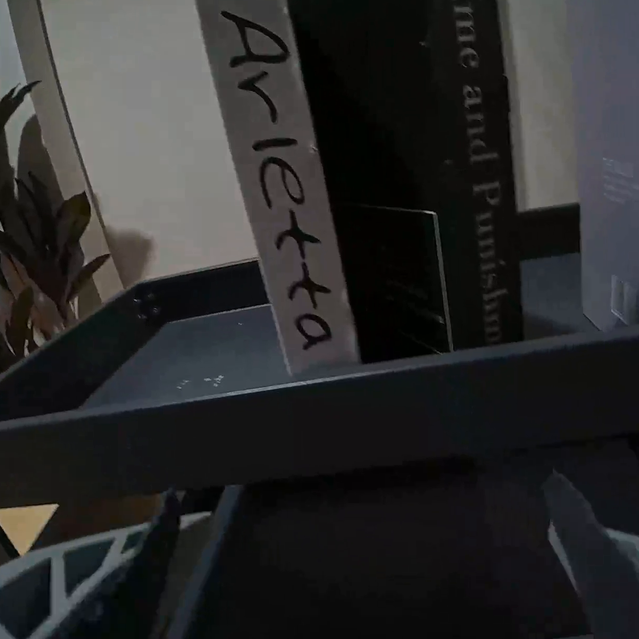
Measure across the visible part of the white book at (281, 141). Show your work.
Actual size ≈ 3.9 cm
Edge pixels: (231, 152), (314, 135)
Size in the image = √((314 − 231)² + (152 − 135)²) = 85 px
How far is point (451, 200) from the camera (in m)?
0.239
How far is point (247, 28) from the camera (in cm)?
20.3
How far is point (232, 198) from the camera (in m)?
1.657
